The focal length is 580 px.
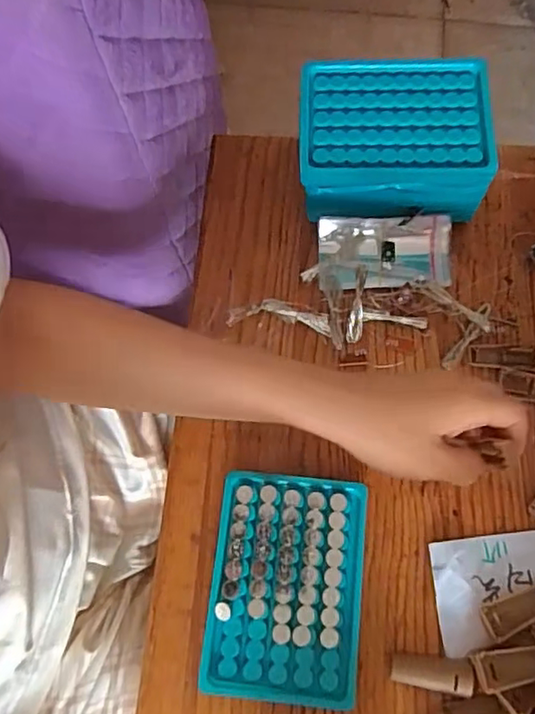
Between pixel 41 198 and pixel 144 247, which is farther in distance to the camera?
pixel 144 247

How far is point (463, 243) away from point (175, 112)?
0.242 m

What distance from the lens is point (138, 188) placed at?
0.396 meters

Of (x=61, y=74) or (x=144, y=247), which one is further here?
(x=144, y=247)

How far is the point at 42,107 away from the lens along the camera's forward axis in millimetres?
323

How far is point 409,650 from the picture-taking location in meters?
0.378

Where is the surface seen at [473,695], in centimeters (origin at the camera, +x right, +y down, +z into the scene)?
(12.6, 20.7, 36.2)

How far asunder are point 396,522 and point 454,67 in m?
0.322

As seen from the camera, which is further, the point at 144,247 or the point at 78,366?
the point at 144,247

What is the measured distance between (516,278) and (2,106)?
368 millimetres

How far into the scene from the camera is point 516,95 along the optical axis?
3.358ft

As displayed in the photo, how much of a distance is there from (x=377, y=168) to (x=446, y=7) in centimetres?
99.0

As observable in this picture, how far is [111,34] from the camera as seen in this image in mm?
313

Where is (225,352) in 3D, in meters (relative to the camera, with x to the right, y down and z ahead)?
(-0.024, -0.003, 0.329)

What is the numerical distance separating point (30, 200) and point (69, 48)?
127mm

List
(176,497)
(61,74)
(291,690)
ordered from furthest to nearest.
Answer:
1. (176,497)
2. (291,690)
3. (61,74)

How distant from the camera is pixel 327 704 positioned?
1.170 feet

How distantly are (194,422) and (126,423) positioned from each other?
65mm

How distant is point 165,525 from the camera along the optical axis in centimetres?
41.9

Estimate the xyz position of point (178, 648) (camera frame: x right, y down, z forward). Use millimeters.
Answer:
(-57, 187, 386)

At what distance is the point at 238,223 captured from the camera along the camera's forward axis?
46.5cm

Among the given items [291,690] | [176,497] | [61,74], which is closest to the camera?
[61,74]

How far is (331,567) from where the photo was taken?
0.376 m
